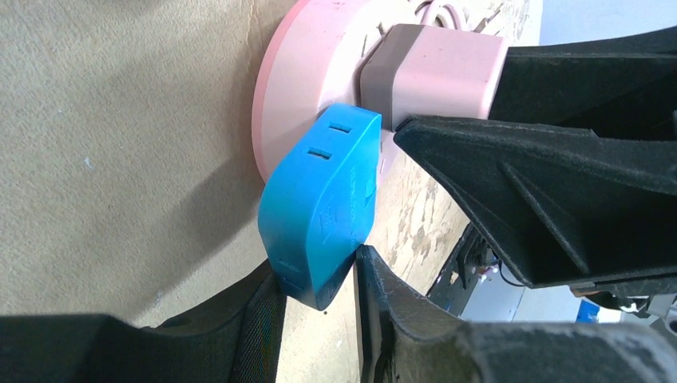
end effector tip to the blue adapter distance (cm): 6.5
